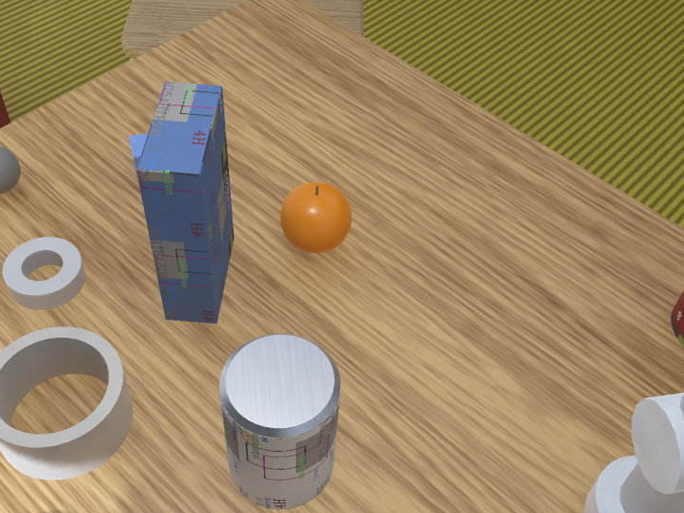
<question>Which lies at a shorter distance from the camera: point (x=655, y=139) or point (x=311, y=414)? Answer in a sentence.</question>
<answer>Pretty sure it's point (x=311, y=414).</answer>
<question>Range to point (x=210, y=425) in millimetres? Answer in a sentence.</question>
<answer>It's roughly 607 mm from the lens.</answer>
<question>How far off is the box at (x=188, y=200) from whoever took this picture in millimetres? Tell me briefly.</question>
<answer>Maybe 557 mm.</answer>
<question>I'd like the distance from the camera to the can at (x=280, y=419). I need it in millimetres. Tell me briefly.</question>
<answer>490 mm.</answer>
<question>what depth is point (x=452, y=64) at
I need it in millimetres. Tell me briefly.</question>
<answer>2260 mm from the camera.</answer>
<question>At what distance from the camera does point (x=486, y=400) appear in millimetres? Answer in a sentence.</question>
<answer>The depth is 632 mm.</answer>
